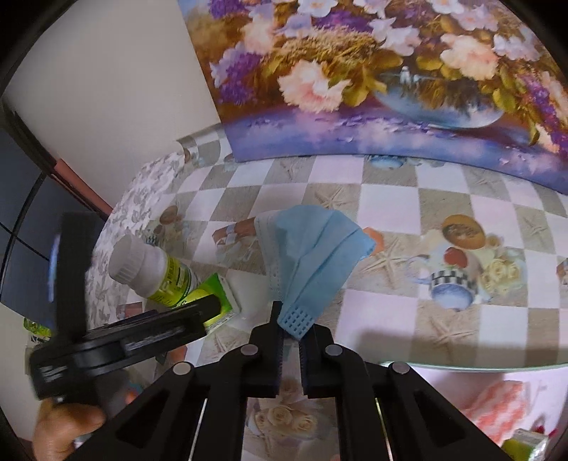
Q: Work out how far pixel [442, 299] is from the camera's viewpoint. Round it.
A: Close to 15 centimetres.
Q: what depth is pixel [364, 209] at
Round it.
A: About 22 centimetres from the camera.
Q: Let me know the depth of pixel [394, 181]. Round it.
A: Close to 22 centimetres.
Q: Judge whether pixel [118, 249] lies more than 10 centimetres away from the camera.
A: Yes.
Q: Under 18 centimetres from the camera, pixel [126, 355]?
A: Yes.
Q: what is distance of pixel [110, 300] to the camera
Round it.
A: Approximately 32 centimetres.
